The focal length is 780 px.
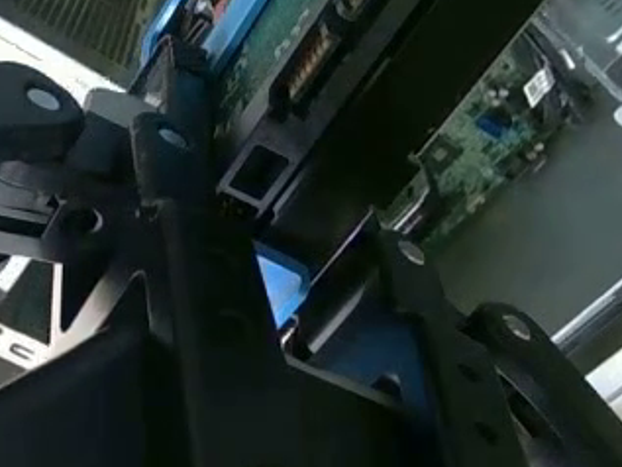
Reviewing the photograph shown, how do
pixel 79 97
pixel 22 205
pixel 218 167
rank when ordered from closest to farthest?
pixel 22 205, pixel 218 167, pixel 79 97

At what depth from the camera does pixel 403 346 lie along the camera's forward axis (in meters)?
0.104

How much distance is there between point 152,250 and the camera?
0.298ft

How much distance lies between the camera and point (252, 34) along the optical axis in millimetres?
140

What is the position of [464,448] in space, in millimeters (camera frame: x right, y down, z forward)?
(16, 22, 86)

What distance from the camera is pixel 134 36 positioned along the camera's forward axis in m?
0.359

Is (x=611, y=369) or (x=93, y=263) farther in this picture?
(x=611, y=369)

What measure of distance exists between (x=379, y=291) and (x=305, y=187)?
2.0cm

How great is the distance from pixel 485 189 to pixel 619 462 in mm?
433

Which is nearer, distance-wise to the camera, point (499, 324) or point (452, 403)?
point (452, 403)

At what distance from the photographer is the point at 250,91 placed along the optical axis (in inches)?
4.98

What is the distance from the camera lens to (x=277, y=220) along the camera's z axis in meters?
0.128

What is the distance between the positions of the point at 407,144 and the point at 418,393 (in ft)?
0.138

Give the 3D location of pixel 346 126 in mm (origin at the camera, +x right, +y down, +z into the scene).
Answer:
(5, -16, 119)

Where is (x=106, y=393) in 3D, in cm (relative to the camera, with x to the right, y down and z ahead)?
(-2.0, 1.5, 7.5)

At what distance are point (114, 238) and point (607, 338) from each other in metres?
0.336

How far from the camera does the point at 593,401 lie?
11.8cm

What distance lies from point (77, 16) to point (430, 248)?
30.5cm

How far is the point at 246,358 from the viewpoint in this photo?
0.261 feet

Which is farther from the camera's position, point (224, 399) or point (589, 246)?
point (589, 246)

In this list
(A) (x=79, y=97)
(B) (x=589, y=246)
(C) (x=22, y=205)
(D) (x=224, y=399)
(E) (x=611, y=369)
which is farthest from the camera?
(E) (x=611, y=369)

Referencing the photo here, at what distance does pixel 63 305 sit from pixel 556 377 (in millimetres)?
71

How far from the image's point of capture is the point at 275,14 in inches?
5.24
